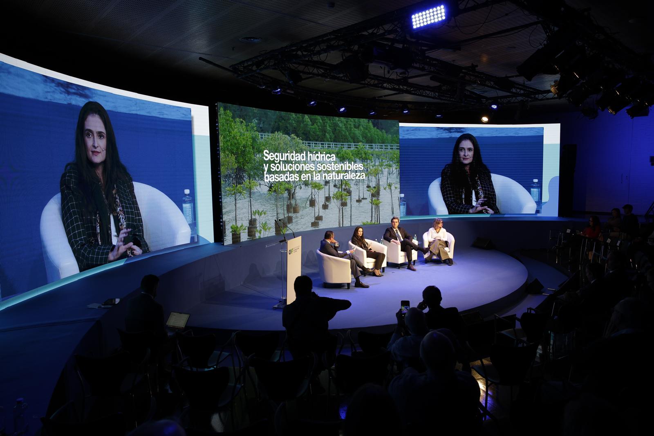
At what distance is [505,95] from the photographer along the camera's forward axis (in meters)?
11.3

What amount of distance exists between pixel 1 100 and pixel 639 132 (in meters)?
15.0

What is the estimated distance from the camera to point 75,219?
5574 mm

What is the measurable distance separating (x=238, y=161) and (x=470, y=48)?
15.2 feet

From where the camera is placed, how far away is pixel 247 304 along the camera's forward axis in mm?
6688

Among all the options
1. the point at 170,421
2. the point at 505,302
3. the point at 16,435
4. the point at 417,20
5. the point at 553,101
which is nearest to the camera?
the point at 170,421

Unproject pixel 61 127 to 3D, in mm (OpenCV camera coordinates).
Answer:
(-3230, -1103, 5395)

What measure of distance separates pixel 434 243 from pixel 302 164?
3431 mm

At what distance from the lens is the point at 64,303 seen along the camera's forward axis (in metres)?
4.58

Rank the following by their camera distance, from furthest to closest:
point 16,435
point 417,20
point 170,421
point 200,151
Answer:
point 200,151 → point 417,20 → point 16,435 → point 170,421

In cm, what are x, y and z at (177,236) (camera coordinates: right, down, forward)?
(-267, 32, 790)

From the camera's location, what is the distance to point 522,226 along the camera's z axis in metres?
11.9

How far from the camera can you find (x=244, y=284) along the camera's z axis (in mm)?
7918

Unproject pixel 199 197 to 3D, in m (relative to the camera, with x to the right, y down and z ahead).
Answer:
(-2.41, -0.38, 8.35)

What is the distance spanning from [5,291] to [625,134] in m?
15.2

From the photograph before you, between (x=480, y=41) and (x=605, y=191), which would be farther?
(x=605, y=191)

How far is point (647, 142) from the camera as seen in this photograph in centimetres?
1276

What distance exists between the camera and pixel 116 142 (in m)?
6.44

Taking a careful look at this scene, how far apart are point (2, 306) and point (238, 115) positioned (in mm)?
5267

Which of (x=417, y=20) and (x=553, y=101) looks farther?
(x=553, y=101)

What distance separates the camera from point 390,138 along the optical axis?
11.7 meters

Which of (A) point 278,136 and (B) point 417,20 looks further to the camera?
(A) point 278,136

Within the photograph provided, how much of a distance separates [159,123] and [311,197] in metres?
3.97
